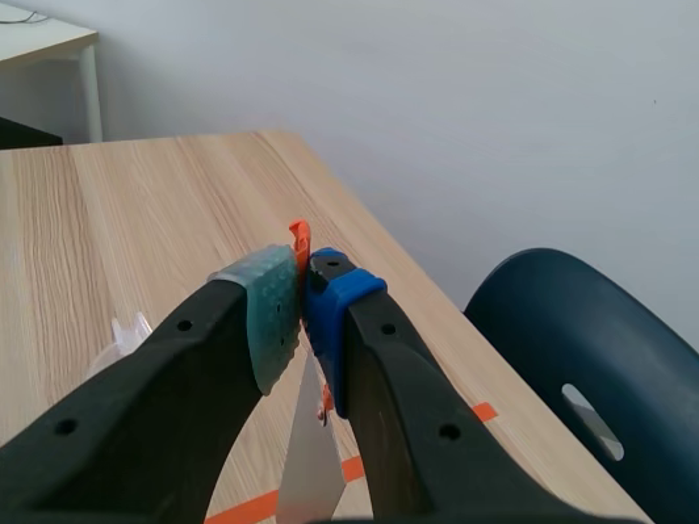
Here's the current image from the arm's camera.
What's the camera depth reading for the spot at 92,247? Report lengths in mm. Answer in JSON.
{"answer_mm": 647}
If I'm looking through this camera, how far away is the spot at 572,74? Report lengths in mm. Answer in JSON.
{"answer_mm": 924}
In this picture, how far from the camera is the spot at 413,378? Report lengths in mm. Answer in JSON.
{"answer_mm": 76}
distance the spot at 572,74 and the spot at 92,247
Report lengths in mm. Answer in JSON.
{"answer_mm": 845}
